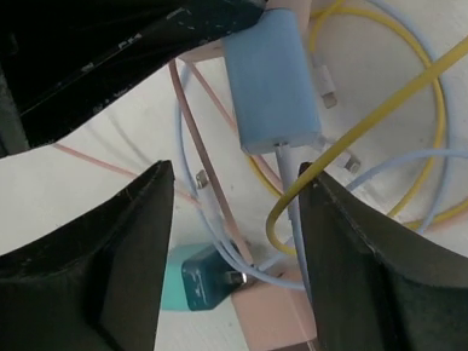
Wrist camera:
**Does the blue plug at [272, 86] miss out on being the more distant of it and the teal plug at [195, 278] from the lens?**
yes

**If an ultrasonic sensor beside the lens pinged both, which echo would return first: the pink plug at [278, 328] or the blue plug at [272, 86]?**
the blue plug

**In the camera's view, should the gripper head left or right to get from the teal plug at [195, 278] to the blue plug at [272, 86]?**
right

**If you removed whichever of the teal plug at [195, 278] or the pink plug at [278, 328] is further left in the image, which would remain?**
the pink plug

